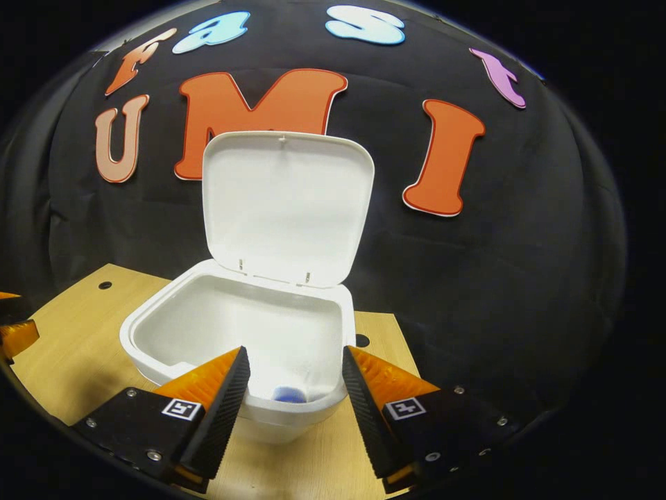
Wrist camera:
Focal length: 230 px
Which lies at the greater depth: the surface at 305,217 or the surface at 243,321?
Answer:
the surface at 243,321
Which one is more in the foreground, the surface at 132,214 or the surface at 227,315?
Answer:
the surface at 227,315
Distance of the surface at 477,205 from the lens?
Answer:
44 centimeters
